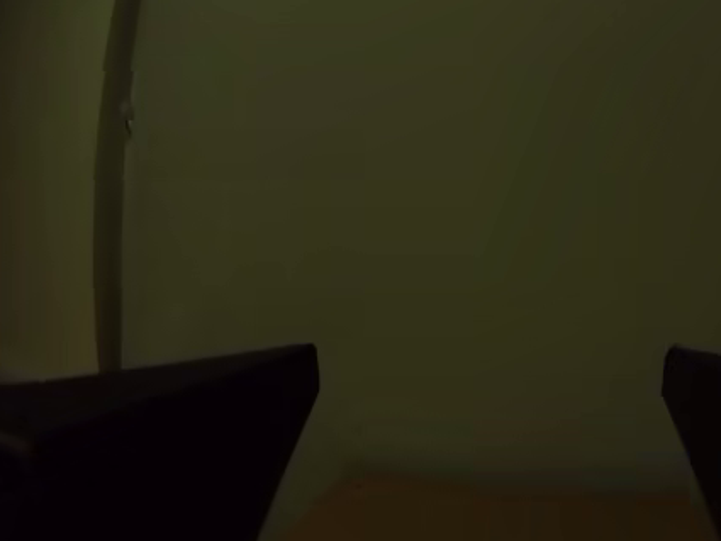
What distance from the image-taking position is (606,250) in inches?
21.71

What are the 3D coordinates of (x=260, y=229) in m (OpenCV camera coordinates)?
(-0.119, -0.046, 0.687)

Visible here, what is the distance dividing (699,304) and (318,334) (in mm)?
415

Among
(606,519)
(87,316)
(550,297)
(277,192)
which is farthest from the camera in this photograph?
(87,316)

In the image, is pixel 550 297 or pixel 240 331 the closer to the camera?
pixel 550 297

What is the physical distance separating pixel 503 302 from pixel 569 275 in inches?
2.90

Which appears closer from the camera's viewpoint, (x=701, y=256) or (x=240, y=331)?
(x=701, y=256)

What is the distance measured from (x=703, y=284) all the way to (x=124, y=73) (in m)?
0.792

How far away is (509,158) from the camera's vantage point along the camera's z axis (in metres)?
0.579

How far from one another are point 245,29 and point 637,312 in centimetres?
56.5

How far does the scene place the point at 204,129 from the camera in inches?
27.94

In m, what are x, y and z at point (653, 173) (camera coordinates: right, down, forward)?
(0.291, -0.095, 0.529)

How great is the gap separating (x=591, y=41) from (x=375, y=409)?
463mm

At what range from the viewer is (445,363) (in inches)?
24.29

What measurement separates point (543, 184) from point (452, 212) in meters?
0.100

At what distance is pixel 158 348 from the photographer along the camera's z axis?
2.493 feet

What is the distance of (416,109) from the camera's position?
2.004 feet

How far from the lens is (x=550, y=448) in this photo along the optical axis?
0.582 meters

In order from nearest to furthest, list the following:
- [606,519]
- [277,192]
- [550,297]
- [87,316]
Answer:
[606,519] < [550,297] < [277,192] < [87,316]

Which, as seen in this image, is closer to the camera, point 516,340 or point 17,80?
point 516,340

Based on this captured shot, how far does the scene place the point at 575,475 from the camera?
573 millimetres

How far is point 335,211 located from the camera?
65.1cm

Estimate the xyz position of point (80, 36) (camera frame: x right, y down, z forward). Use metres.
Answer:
(-0.457, -0.342, 0.794)
